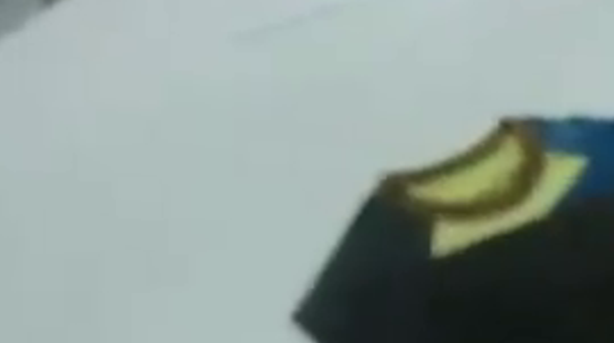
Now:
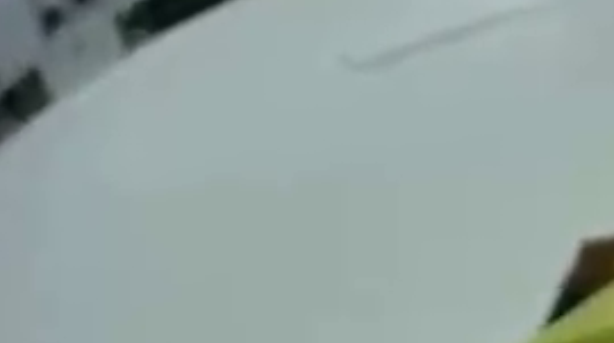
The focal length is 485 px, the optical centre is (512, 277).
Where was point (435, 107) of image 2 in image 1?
[305, 72]
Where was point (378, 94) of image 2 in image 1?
[263, 58]
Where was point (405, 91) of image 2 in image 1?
[284, 58]
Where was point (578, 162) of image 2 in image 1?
[404, 118]
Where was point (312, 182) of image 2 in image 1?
[204, 127]
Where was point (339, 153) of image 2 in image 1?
[227, 105]
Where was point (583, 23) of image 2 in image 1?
[444, 5]
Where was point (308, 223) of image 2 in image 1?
[198, 158]
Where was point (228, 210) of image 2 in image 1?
[139, 147]
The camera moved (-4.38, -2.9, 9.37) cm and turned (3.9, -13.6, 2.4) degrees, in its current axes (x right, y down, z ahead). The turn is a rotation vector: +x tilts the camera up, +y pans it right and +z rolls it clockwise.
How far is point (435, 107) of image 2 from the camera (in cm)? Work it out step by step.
In image 1: (305, 72)
Lens distortion: too large to triangulate
Depth: about 35.4 cm
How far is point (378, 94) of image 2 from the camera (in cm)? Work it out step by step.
In image 1: (263, 58)
Lens distortion: too large to triangulate
Depth: about 37.7 cm
